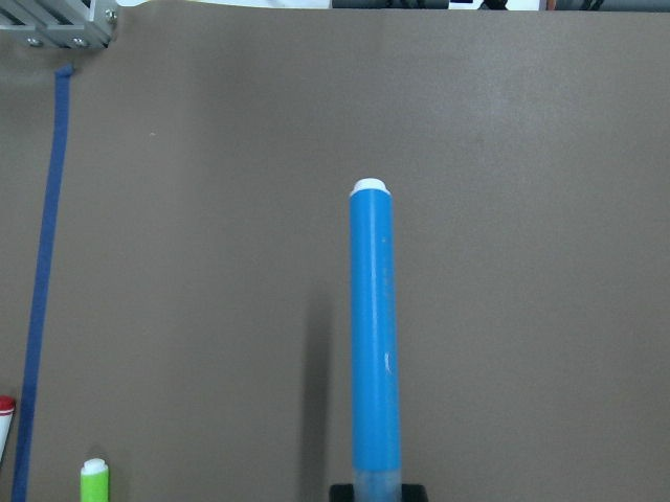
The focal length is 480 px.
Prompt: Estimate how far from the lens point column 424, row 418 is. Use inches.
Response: 11.2 in

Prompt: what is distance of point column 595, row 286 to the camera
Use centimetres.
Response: 27.9 cm

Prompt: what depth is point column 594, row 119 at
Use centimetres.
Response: 28.7 cm

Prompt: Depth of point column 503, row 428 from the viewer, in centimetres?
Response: 27.8 cm

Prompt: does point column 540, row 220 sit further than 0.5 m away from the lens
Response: No

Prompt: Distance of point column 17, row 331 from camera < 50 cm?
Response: Yes

